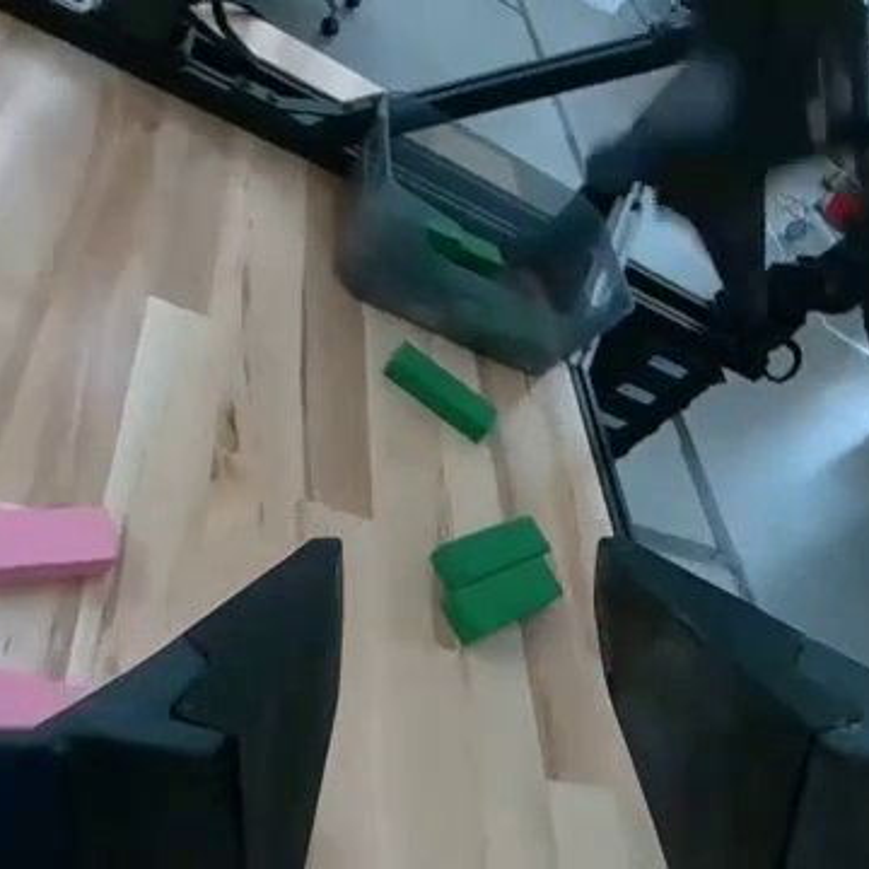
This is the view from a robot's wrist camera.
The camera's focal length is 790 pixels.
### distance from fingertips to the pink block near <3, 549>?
0.232 m.

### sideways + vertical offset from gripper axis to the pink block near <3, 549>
0.156 m left, 0.077 m down.

